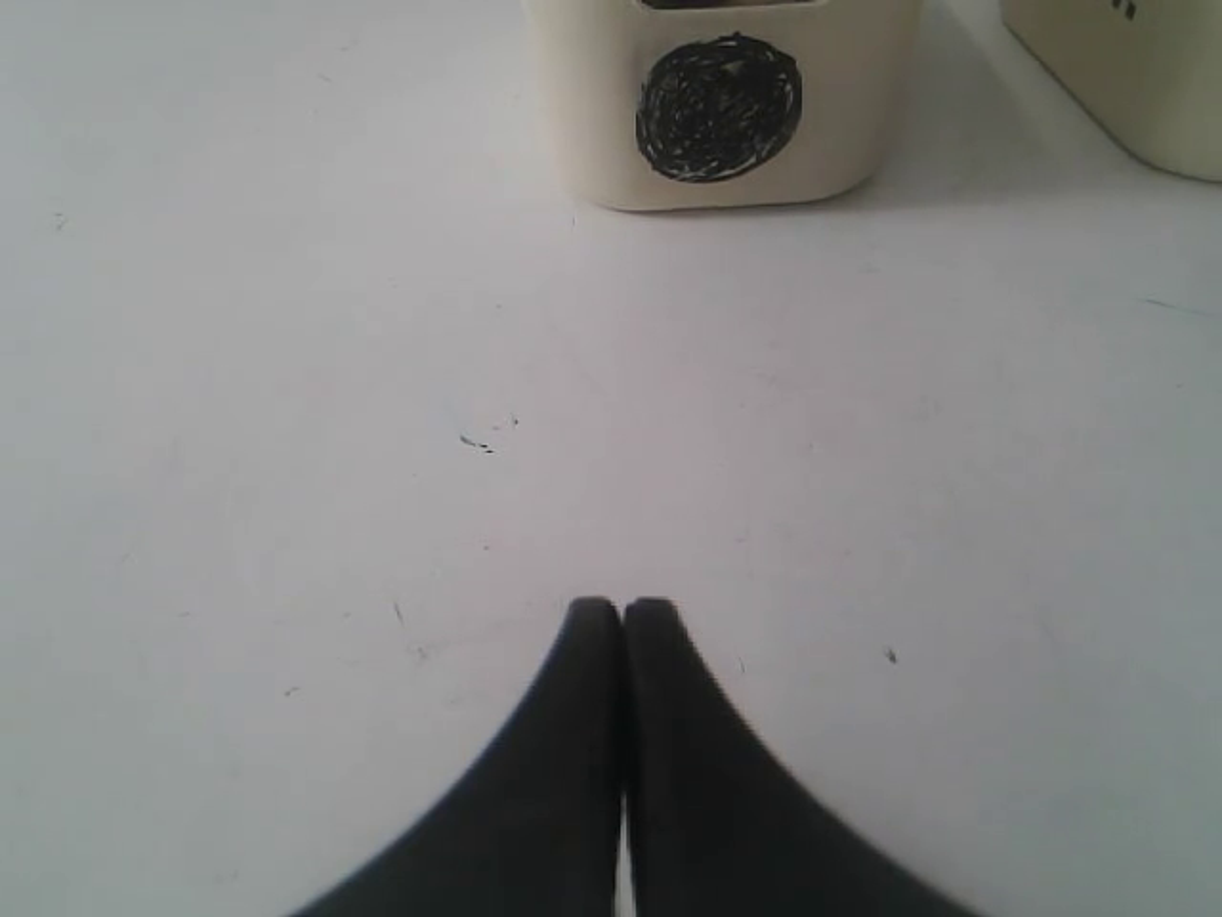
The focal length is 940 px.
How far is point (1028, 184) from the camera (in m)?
0.43
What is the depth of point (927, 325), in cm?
36.3
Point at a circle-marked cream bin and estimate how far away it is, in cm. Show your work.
Location: (722, 106)
Edges: (547, 105), (898, 105)
Span in pixels = 898 − 547 = 351 px
Actual span ≈ 15.1 cm
Depth = focal length × actual span / span in pixels = 940 × 15.1 / 351 = 40.4 cm
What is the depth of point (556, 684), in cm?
9.3
